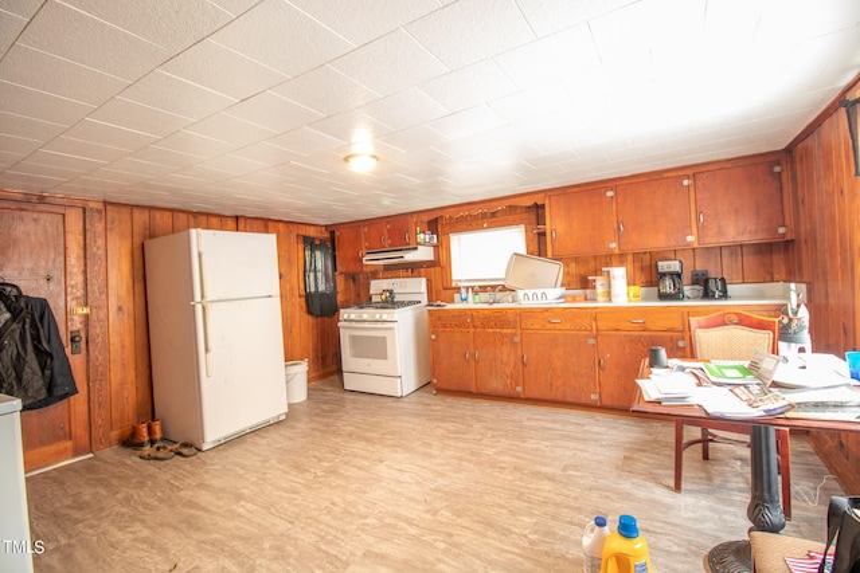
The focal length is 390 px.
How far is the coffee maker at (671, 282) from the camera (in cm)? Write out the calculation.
Edges: (669, 259), (669, 300)
Actual size ≈ 35.2 cm
Size in pixels = 300 − 259 = 41 px
Depth = focal length × actual size / size in pixels = 390 × 35.2 / 41 = 334.8 cm
